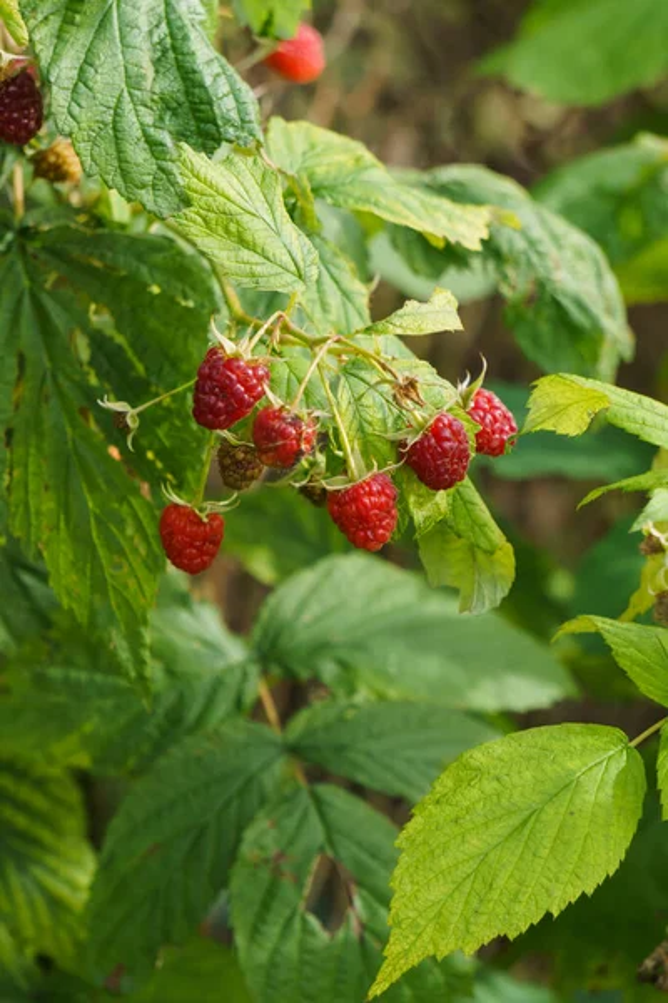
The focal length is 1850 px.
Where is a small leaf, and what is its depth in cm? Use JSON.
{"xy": [511, 838], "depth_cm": 42.8}
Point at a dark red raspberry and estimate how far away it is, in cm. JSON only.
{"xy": [440, 453], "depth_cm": 40.8}
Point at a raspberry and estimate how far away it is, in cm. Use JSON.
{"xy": [227, 390], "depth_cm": 40.4}
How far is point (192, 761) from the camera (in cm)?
58.1
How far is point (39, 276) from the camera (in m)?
0.488
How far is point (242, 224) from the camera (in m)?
0.417
